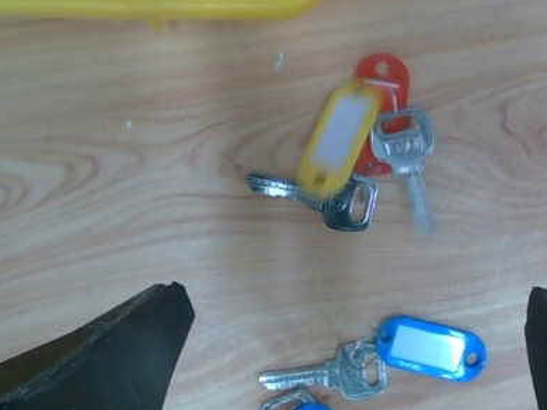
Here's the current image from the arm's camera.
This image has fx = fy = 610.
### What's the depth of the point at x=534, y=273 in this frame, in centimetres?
About 25 centimetres

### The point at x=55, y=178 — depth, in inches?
About 10 inches

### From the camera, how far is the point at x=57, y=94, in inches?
About 10 inches

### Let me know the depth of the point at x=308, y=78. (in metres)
About 0.25 metres

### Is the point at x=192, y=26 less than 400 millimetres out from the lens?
Yes

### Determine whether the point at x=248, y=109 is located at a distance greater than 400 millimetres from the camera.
No

